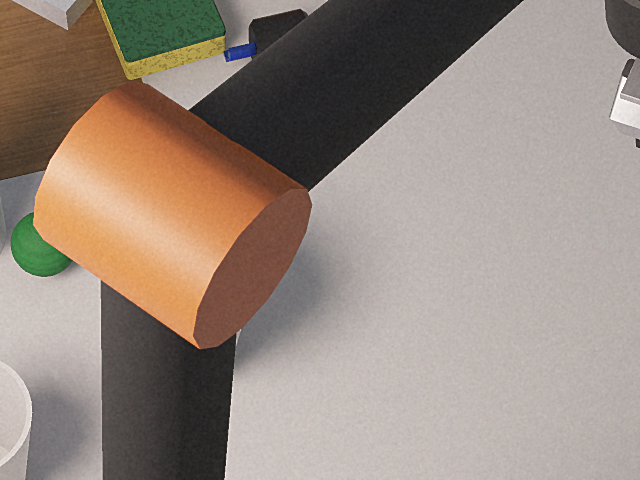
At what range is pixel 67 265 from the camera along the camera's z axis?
1317 millimetres

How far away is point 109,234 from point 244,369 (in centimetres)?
59.7

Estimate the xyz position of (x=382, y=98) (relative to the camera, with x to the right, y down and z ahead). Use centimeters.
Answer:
(2.2, -5.1, 79.1)

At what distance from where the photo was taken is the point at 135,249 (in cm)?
70.7

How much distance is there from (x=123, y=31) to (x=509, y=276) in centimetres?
29.0

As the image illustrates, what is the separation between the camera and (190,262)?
0.698 m

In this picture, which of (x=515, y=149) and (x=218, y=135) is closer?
(x=218, y=135)

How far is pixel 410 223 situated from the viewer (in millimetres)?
1357

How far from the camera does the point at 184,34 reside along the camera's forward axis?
4.578 feet

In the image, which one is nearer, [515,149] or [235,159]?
[235,159]

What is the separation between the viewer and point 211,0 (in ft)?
4.625

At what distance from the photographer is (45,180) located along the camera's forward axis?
0.718 meters

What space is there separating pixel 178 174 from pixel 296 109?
66mm

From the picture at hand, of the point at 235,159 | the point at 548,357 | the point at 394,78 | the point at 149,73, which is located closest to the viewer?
the point at 235,159

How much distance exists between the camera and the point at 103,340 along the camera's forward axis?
2.586 feet

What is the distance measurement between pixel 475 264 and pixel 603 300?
0.263ft

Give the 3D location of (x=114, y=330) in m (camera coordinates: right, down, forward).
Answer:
(-0.071, 0.031, 0.765)

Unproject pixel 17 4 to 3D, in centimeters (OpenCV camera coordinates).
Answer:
(-19.7, -15.3, 143.7)

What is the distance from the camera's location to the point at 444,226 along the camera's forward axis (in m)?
1.357

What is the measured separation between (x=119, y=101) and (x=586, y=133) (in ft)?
2.342

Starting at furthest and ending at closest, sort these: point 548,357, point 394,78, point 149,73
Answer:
1. point 149,73
2. point 548,357
3. point 394,78

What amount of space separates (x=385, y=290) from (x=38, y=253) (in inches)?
8.24

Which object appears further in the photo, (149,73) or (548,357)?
(149,73)
